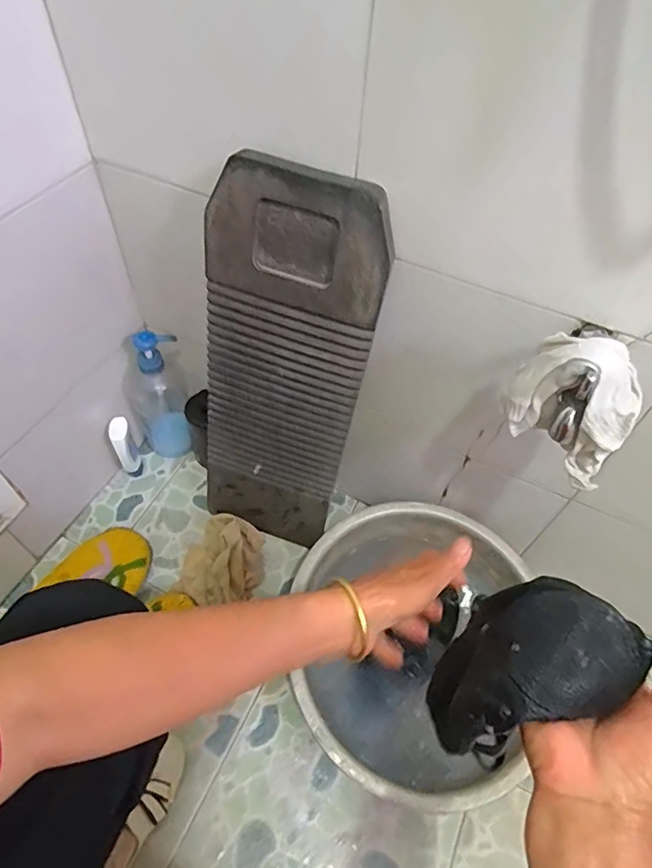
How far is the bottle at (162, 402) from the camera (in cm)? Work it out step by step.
Endpoints: (143, 329), (168, 458)
Physical span ≈ 20.9 cm
Span in pixels = sqrt((168 - 143)^2 + (458 - 329)^2) = 131 px
Focal length ≈ 520 px
Depth = focal length * physical span / span in pixels = 520 * 20.9 / 131 = 83.0 cm
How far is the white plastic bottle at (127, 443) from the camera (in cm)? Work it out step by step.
Endpoints: (113, 418), (136, 477)
Physical span ≈ 10.2 cm
Span in pixels = sqrt((136 - 113)^2 + (477 - 418)^2) = 63 px
Depth = focal length * physical span / span in pixels = 520 * 10.2 / 63 = 84.2 cm
